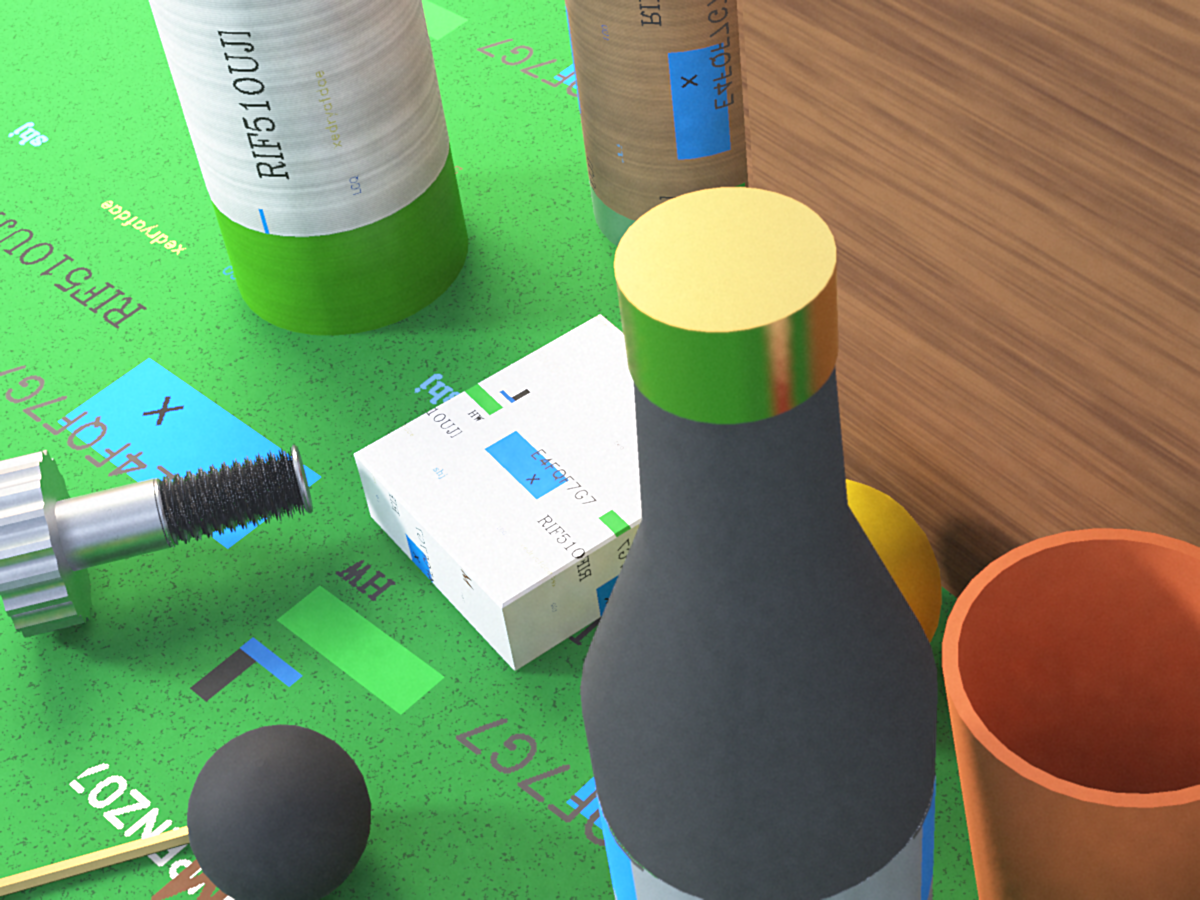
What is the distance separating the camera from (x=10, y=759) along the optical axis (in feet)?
1.688

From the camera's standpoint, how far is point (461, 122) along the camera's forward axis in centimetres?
68.9

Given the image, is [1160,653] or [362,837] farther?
[362,837]

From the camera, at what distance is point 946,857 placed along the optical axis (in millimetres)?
466

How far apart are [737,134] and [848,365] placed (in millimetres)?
119

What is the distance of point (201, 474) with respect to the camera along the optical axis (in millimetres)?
535

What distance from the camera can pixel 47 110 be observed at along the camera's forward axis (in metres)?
0.721

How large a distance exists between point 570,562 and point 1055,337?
142 millimetres

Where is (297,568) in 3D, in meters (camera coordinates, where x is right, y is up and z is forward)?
(-0.084, -0.033, 0.551)

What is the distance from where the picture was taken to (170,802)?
500 millimetres

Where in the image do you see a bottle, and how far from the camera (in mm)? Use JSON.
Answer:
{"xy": [752, 589], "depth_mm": 294}

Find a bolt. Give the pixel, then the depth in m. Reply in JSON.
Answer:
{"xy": [120, 525], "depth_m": 0.527}

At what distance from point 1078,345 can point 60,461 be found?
1.026 feet

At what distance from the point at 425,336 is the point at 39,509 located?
14.4cm

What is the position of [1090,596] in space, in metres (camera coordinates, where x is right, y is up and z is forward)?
(0.104, -0.031, 0.421)

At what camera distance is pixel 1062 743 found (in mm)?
448

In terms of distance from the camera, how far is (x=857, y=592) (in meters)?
0.305

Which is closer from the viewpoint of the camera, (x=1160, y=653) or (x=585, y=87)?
(x=1160, y=653)

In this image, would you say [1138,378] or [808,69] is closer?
[1138,378]
